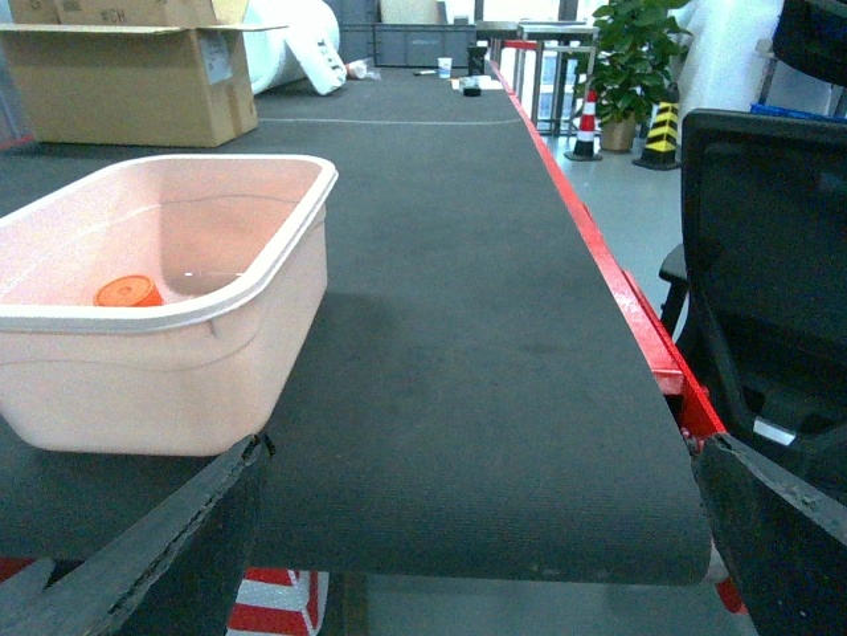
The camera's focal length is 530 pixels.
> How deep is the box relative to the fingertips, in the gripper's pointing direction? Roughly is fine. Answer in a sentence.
The approach depth from the fingertips to the box is about 7 inches.
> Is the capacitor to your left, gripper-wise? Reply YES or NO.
YES
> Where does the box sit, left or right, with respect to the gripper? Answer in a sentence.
To line up with the box, the gripper must shift left.
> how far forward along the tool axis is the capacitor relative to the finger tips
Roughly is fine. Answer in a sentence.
The fingertips would come level with the capacitor after a forward move of 12 inches.
